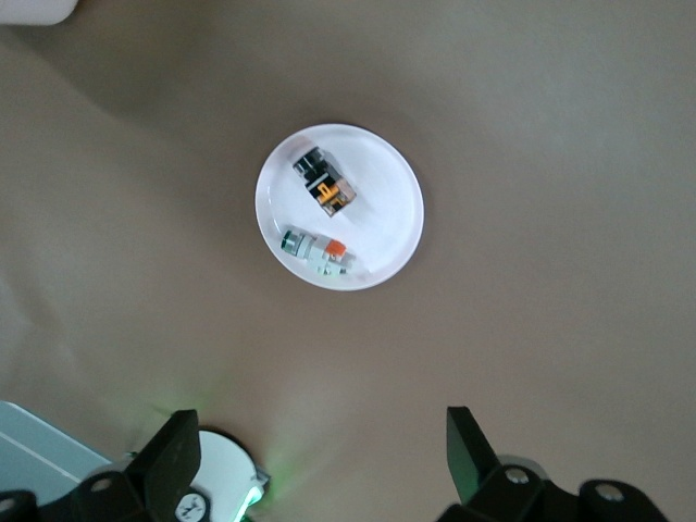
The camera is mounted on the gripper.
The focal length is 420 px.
- Which is the more distant of pixel (x=572, y=234) and pixel (x=342, y=422)? Reply in plain English.
- Of the two, pixel (x=572, y=234) and pixel (x=342, y=422), the farther is pixel (x=342, y=422).
- Which is the more distant of pixel (x=419, y=334) and pixel (x=455, y=206)? Reply in plain English.
- Of the two, pixel (x=419, y=334) and pixel (x=455, y=206), the farther is pixel (x=419, y=334).
- Which is the more distant of pixel (x=460, y=424) and pixel (x=343, y=301)? Reply in plain English.
- Of the two, pixel (x=460, y=424) and pixel (x=343, y=301), the farther is pixel (x=343, y=301).
- Pixel (x=630, y=357): more than 30 centimetres from the lens or not?
- yes
- Pixel (x=455, y=206) to pixel (x=572, y=234), how far? A rough figure will do. Reply in plain English.
- Going straight from pixel (x=455, y=206) to pixel (x=572, y=234) covers 12 centimetres.
- What's the as-the-crow-flies distance from pixel (x=343, y=301) to pixel (x=630, y=357)? A rough figure will do. Reply in plain English.
- From pixel (x=343, y=301) to pixel (x=630, y=357) it is 33 centimetres.
